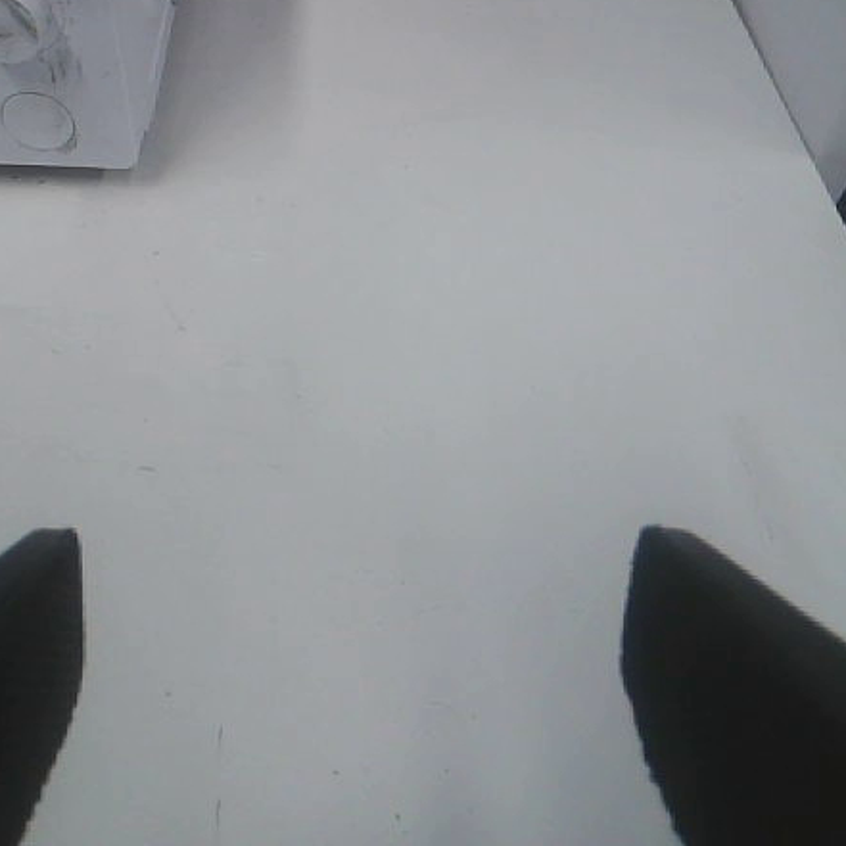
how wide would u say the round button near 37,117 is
About 3.5 cm, judging by the image.
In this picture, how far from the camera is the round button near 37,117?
It's about 48.6 cm away.
